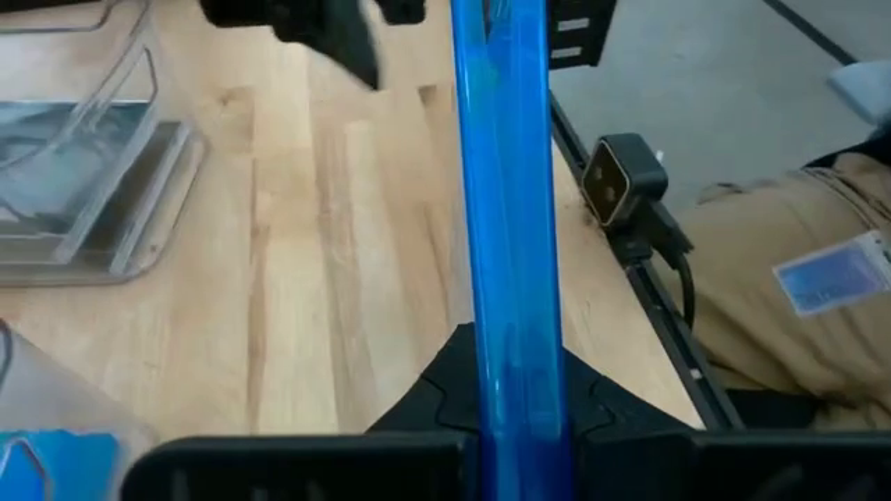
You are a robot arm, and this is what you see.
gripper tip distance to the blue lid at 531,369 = 0.046 metres
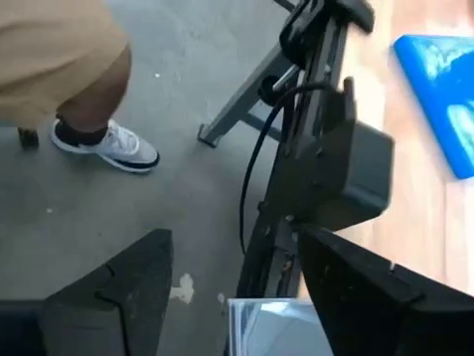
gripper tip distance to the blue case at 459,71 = 0.298 metres
